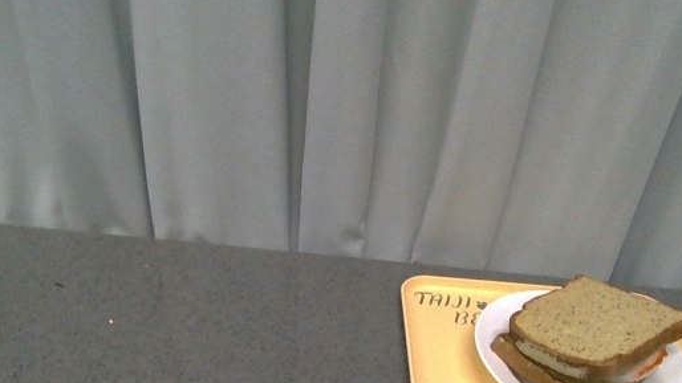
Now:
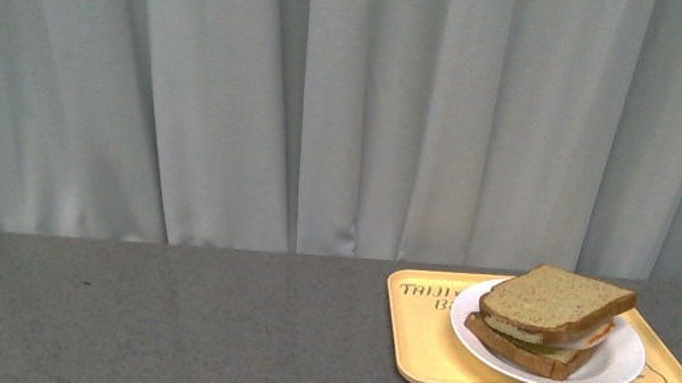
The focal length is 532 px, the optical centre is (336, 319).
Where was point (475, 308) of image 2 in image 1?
[504, 328]
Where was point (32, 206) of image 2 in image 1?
[2, 192]
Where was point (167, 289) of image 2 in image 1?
[150, 294]
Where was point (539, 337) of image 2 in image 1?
[583, 371]
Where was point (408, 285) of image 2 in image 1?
[423, 293]
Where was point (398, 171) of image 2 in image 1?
[416, 163]
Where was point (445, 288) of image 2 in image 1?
[465, 297]
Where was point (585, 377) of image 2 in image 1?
out of view
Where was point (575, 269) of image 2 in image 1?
[610, 276]
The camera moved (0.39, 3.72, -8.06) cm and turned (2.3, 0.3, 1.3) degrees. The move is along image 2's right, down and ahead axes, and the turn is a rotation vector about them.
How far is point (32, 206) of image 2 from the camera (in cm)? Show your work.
Same point in image 1: (2, 192)
Lens distortion: small
With the camera's turn undone = (2, 192) rotated by (-2.3, -0.3, -1.3) degrees = (-2, 222)
Shift in x = -2 - 32 = -34 px
Pixels from centre = -2 - 336 = -338 px
Depth = (focal length * move right - pixels from centre * move ahead) / shift = (532 * 0.39 - (-338) * (-8.06)) / (-34) = (207.48 - 2724.28) / (-34) = -2516.8 / (-34) = 74.0 cm
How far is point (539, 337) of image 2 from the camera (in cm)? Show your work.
Same point in image 1: (583, 371)
Lens distortion: small
With the camera's turn undone = (583, 371) rotated by (-2.3, -0.3, -1.3) degrees = (582, 387)
Shift in y = 387 - 337 = 50 px
Pixels from centre = 387 - 319 = 68 px
Depth = (focal length * move down - pixels from centre * move ahead) / shift = (532 * 3.72 - 68 * (-8.06)) / 50 = (1979.04 - (-548.08)) / 50 = 2527.12 / 50 = 50.5 cm
